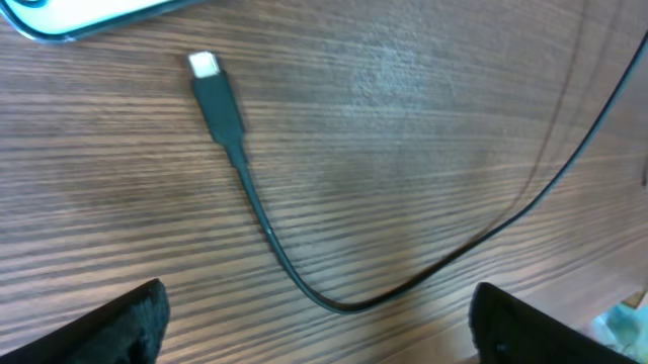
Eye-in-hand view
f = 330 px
left or right of the gripper, the phone? left
In the gripper's own coordinates, how far up or down is the phone from its approach axis? [millimetres] Number only. Count down as positive. -73
What forward distance along the gripper's pointing direction separates the fingertips from the phone? [millimetres] Number only. 20
